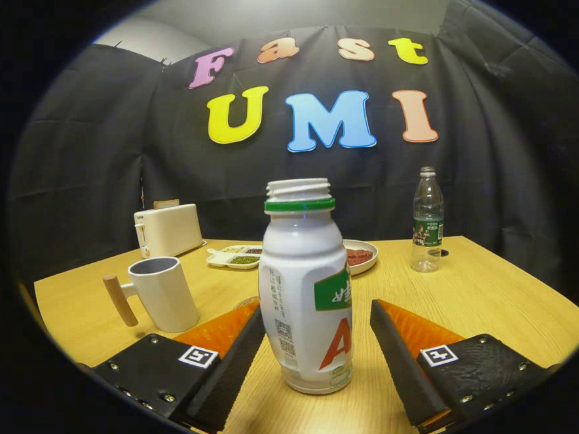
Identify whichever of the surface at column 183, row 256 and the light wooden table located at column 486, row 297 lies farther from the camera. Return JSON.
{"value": "surface at column 183, row 256"}
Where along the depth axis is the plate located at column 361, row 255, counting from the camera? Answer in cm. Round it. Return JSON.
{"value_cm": 45}
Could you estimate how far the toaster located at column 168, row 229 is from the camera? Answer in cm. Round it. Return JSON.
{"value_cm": 63}
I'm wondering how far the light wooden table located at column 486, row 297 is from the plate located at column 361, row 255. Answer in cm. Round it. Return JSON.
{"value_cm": 29}
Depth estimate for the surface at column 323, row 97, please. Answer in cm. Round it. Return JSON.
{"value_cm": 75}
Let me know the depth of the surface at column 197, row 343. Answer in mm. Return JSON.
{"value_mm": 84}
